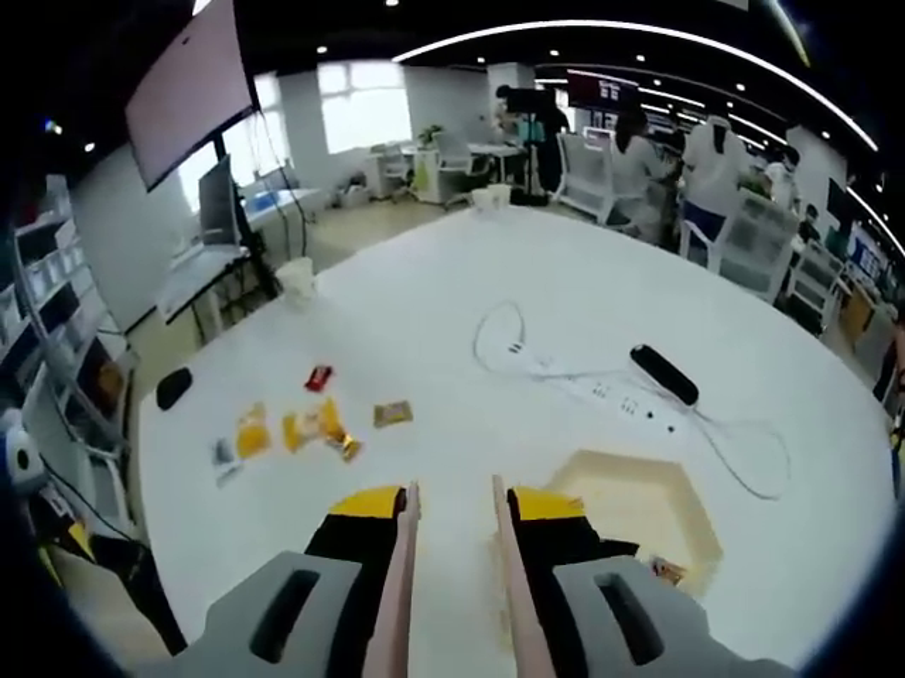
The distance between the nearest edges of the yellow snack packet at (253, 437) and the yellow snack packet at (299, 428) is 0.02 m.
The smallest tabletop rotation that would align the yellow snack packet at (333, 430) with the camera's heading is 34 degrees.
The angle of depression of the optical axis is 41 degrees.
